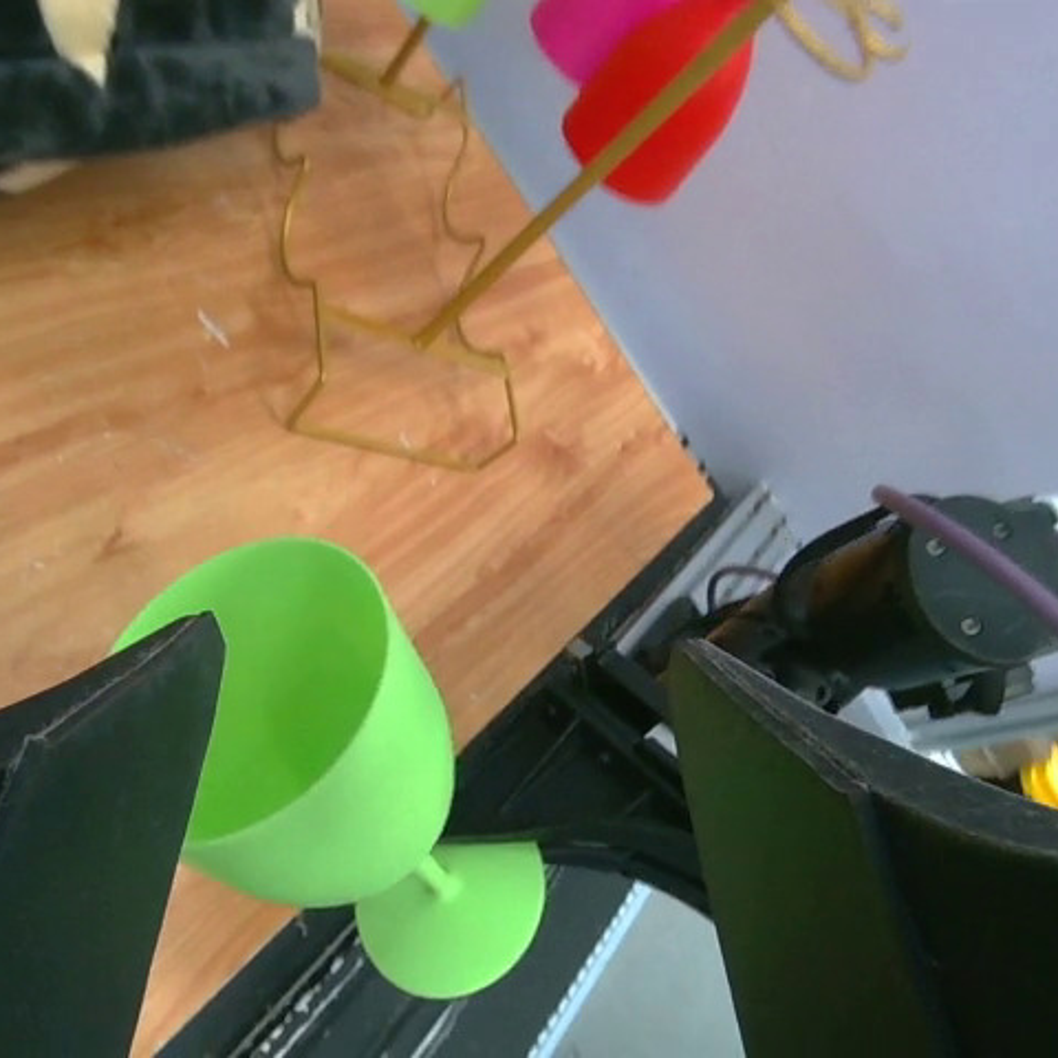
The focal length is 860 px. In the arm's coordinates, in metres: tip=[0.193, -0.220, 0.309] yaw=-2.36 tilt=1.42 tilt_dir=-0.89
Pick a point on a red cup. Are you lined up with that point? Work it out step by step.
Red cup: pixel (655, 54)
Where the gripper would land, going straight down: (45, 855)
Offset right in the picture ≈ 0.166 m
Offset up in the picture ≈ 0.406 m
Picture right, in the arm's axes = (cos(yaw), sin(yaw)) = (cos(-2.36), sin(-2.36)) = (-0.710, -0.704)
Picture up, in the arm's axes = (-sin(yaw), cos(yaw)) = (0.704, -0.710)
Move = offset right × picture right + offset up × picture up = 0.166 × (-0.710, -0.704) + 0.406 × (0.704, -0.710) = (0.168, -0.405) m
New position = tip + move = (0.193, -0.220) + (0.168, -0.405) = (0.361, -0.625) m
Length of the move = √(0.168² + (-0.405)²) = 0.438 m
Lined up (within 0.02 m)? 0.438 ≥ 0.02, so no
